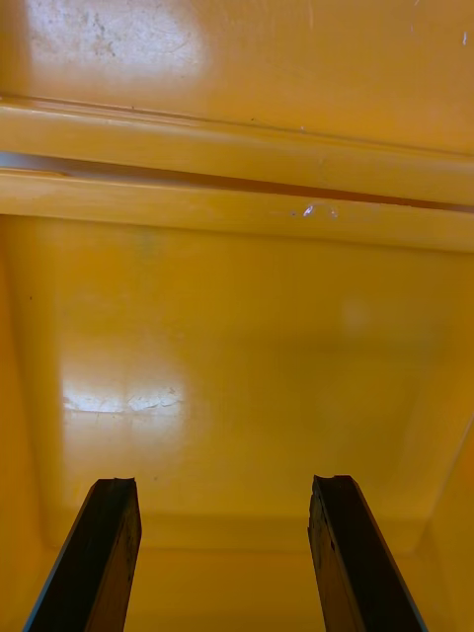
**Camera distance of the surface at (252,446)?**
26.5 centimeters

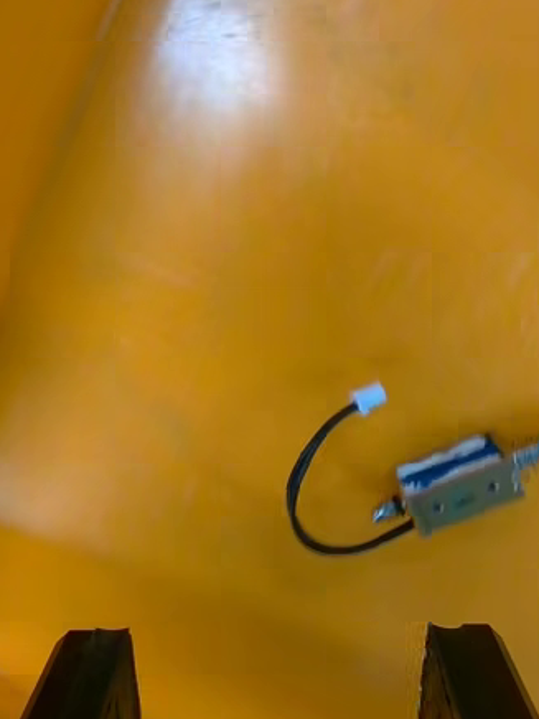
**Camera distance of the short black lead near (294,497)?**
18.4 centimeters

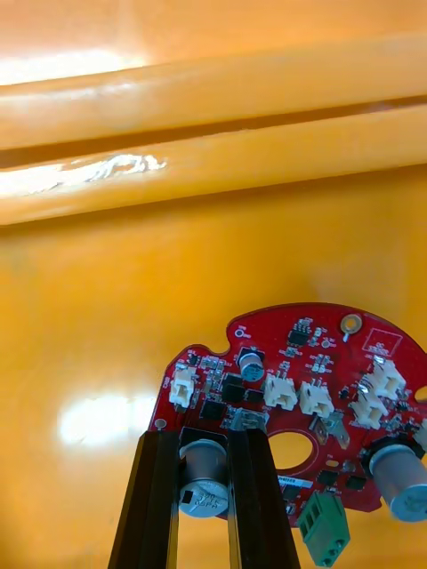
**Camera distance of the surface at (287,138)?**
9.3 centimeters

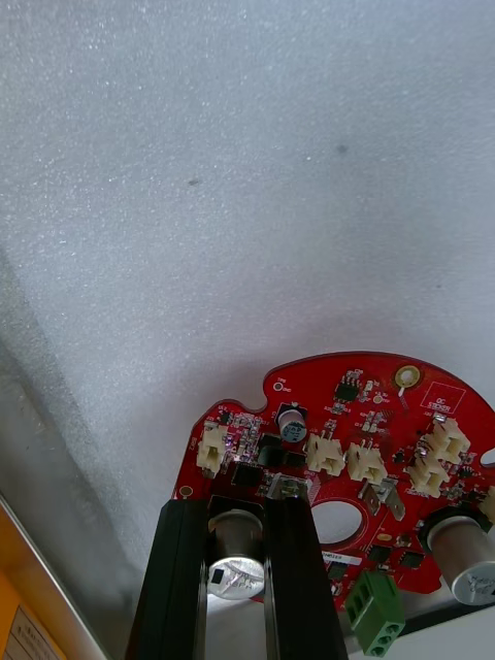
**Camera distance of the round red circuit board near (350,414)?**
10.8 centimeters

